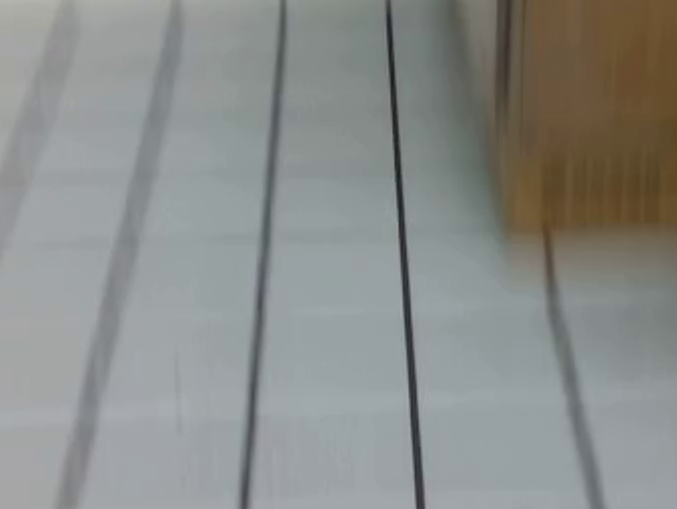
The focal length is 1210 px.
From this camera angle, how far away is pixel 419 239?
1.420ft

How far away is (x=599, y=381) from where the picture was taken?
371 mm

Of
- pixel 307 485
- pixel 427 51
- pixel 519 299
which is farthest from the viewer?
pixel 427 51

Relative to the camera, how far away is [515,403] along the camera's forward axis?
36.5cm

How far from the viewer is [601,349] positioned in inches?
15.05

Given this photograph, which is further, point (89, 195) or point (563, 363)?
point (89, 195)

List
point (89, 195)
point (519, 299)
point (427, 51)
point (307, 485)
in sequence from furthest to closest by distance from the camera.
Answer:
1. point (427, 51)
2. point (89, 195)
3. point (519, 299)
4. point (307, 485)

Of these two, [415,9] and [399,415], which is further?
[415,9]

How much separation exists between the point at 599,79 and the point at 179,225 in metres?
0.17

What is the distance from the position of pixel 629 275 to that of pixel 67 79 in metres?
0.27

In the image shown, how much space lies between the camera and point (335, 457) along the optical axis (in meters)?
0.35

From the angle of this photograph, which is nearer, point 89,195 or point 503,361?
point 503,361

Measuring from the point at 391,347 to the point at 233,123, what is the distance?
0.513 ft

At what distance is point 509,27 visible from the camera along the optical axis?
36.5 centimetres

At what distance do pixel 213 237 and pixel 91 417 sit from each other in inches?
3.69

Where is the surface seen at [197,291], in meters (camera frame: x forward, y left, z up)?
(0.416, 0.048, -0.013)

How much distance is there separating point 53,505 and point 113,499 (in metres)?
0.02

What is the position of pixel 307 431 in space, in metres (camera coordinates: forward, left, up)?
(0.360, 0.009, -0.052)

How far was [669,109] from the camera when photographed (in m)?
0.37

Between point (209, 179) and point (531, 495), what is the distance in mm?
196

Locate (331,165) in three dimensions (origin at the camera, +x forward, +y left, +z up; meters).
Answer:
(0.476, 0.003, 0.035)

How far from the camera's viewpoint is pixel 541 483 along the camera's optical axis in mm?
340

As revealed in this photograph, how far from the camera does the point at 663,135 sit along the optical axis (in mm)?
378
